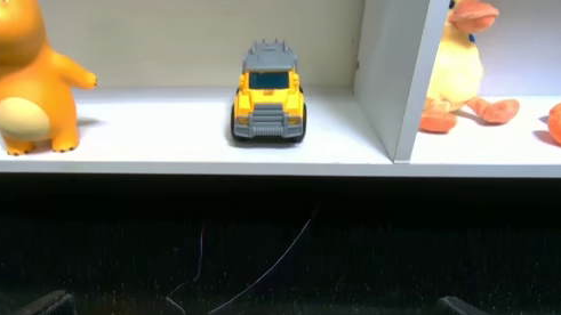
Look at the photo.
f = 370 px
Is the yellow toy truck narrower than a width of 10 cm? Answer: Yes
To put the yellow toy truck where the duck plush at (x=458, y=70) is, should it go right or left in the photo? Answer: Right
